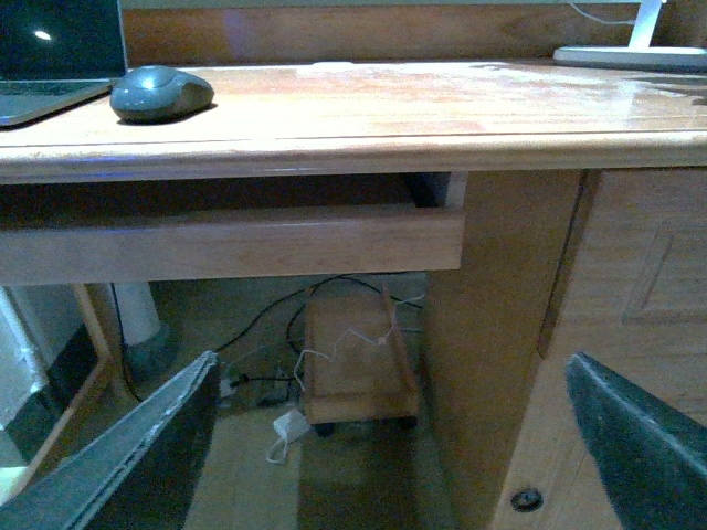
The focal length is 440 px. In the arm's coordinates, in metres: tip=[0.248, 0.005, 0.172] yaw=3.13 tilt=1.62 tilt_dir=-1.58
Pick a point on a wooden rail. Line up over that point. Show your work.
Wooden rail: at (233, 244)
Spot straight below the gripper: (388, 404)
Gap right in the image ~ -0.103 m
Gap up in the image ~ 0.226 m
Image right, in the arm's axes = (cos(yaw), sin(yaw)) = (cos(3.13), sin(3.13)) = (-1.000, 0.012)
Image up, in the arm's axes = (-sin(yaw), cos(yaw)) = (-0.012, -1.000)
Move = gap right * image right + gap up * image up = -0.103 * (-1.000, 0.012) + 0.226 * (-0.012, -1.000) = (0.100, -0.227) m
New position = tip + move = (0.248, 0.005) + (0.100, -0.227) = (0.348, -0.222) m
Length of the move = sqrt(0.100**2 + (-0.227)**2) = 0.248 m
Lined up before the move (within 0.02 m)? 0.248 >= 0.02, so no
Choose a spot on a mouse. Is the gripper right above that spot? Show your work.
Mouse: at (160, 93)
Spot straight below the gripper: (388, 404)
Gap right in the image ~ -0.156 m
Gap up in the image ~ 0.278 m
Image right, in the arm's axes = (cos(yaw), sin(yaw)) = (cos(3.13), sin(3.13)) = (-1.000, 0.012)
Image up, in the arm's axes = (-sin(yaw), cos(yaw)) = (-0.012, -1.000)
Move = gap right * image right + gap up * image up = -0.156 * (-1.000, 0.012) + 0.278 * (-0.012, -1.000) = (0.153, -0.280) m
New position = tip + move = (0.248, 0.005) + (0.153, -0.280) = (0.401, -0.275) m
Length of the move = sqrt(0.153**2 + (-0.280)**2) = 0.319 m
Lined up (within 0.02 m)? 0.319 >= 0.02, so no
